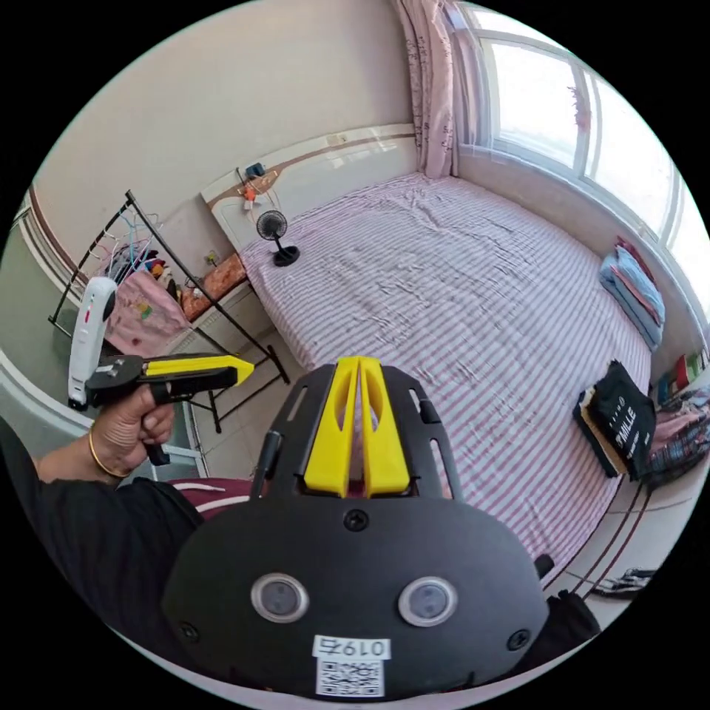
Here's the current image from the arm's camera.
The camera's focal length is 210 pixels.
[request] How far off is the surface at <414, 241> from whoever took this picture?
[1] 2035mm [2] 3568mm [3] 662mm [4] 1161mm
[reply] 4
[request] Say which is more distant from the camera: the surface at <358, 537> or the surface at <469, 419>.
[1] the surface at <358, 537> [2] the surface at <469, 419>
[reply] 2
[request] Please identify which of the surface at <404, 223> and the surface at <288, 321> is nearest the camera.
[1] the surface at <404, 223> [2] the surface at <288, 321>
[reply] 2
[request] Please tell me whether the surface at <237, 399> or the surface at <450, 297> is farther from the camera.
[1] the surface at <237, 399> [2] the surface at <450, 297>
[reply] 1
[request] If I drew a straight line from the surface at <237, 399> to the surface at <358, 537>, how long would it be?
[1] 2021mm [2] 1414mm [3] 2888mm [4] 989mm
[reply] 1
